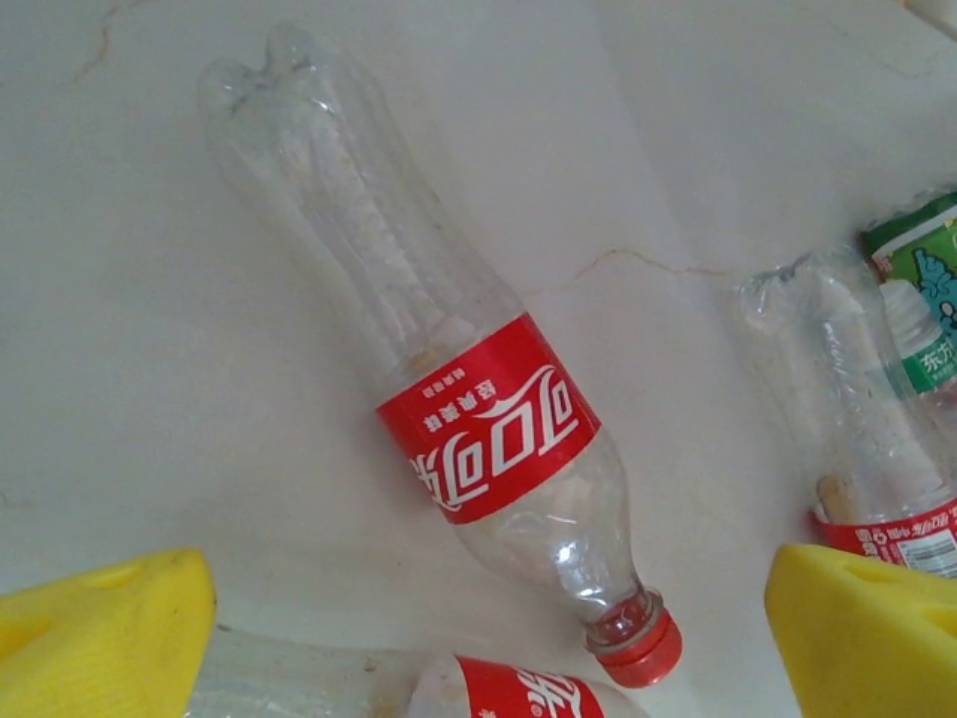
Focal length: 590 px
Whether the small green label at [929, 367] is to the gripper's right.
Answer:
yes
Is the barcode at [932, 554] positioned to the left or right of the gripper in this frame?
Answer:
Pretty sure it's right.
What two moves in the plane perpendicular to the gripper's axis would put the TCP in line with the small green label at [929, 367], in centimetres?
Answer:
You'd move 21.4 cm right and 5.3 cm down.
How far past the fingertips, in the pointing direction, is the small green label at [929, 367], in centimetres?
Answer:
Still 18.3 cm.
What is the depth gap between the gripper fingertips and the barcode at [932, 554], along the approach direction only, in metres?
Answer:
Around 0.110 m forward.
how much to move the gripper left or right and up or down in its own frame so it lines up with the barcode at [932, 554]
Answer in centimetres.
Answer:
It's 18.1 cm right and 10.1 cm down in the gripper's frame.
